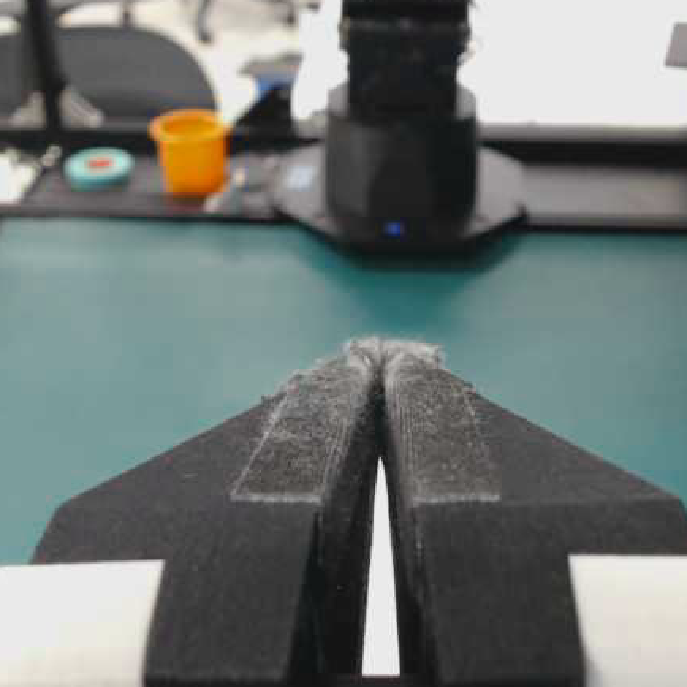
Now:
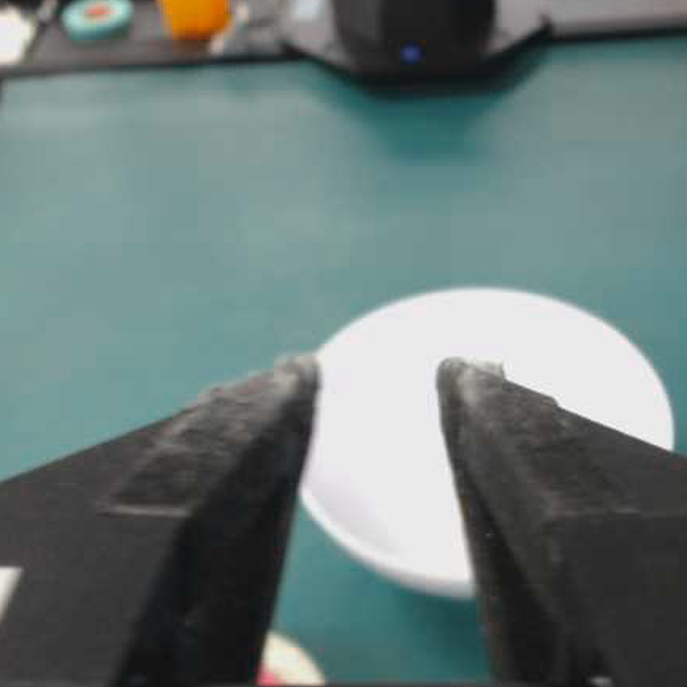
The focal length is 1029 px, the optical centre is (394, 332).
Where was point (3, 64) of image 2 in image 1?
[4, 203]
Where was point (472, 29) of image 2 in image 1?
[452, 211]
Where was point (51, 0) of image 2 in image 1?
[55, 149]
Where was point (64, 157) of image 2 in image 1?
[53, 295]
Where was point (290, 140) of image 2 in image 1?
[273, 298]
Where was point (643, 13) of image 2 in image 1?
[612, 211]
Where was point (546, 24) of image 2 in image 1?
[522, 213]
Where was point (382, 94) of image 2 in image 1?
[364, 263]
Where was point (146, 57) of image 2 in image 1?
[142, 209]
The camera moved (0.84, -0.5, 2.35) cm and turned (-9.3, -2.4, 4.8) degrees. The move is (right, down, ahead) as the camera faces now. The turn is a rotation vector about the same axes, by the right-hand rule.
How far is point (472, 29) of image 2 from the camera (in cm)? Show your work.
In image 1: (452, 211)
Lens distortion: small
Corrected for the turn = (452, 211) rotated by (9.3, 2.4, -4.8) degrees = (480, 30)
Shift in x = 480 - 472 = 8 px, too small to triangulate
Depth by eye ~ 76.7 cm
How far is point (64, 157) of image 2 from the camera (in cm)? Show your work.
In image 1: (53, 295)
Lens distortion: small
Corrected for the turn = (53, 295) rotated by (9.3, 2.4, -4.8) degrees = (86, 154)
Shift in x = 86 - 64 = 22 px
Pixels from centre = 86 - 394 = -308 px
Depth = (focal length * move right - pixels from centre * move ahead) / shift = (1029 * 0.84 - (-308) * 2.35) / 22 = (864.36 - (-723.8)) / 22 = 1588.16 / 22 = 72.2 cm
